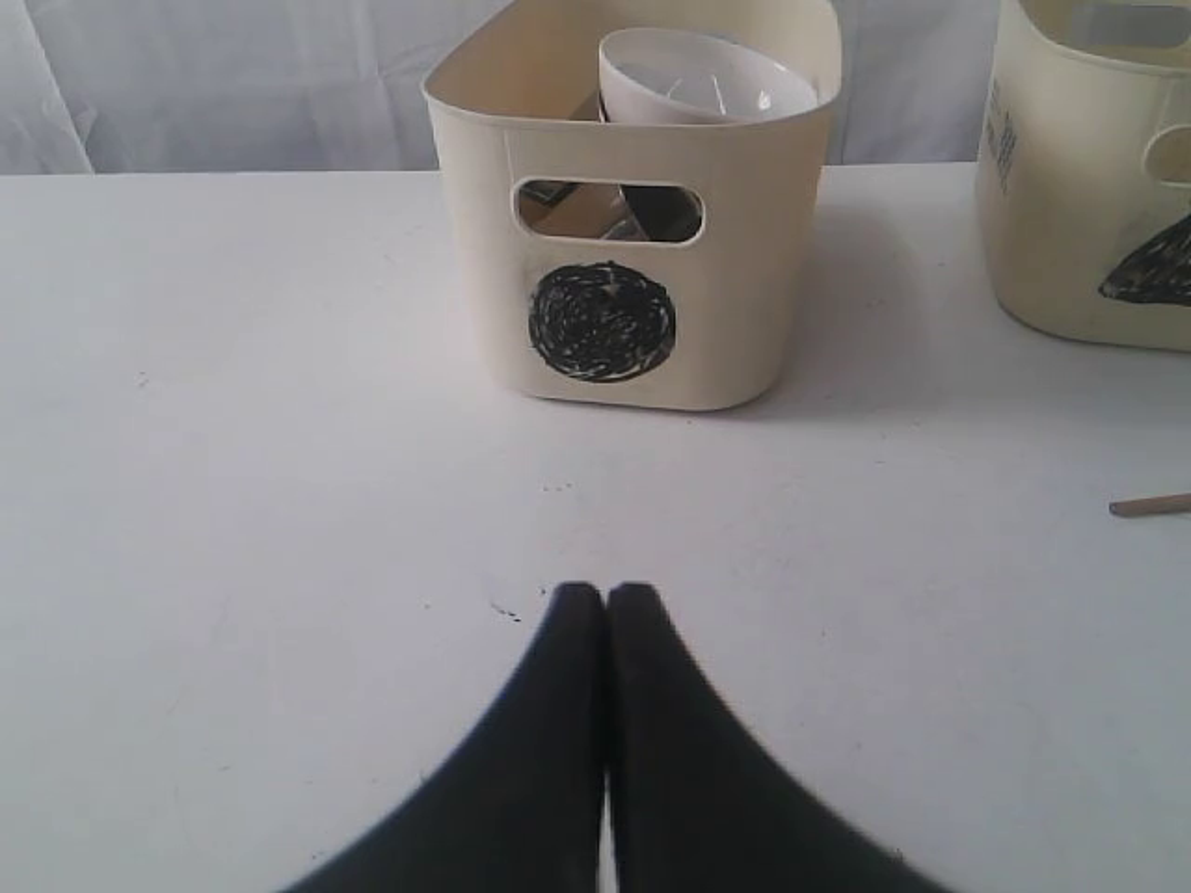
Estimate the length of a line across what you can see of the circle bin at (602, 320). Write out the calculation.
Physical span ≈ 15.6 cm
Edge pixels: (449, 205), (814, 205)
Span in the image = 814 − 449 = 365 px
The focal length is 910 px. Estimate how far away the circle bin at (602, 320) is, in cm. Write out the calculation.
Depth = focal length × physical span / span in the image = 910 × 15.6 / 365 = 38.9 cm
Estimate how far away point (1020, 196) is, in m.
0.474
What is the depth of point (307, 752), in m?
0.289
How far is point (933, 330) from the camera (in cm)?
50.1
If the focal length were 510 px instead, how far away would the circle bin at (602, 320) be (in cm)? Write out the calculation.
Depth = focal length × physical span / span in the image = 510 × 15.6 / 365 = 21.8 cm
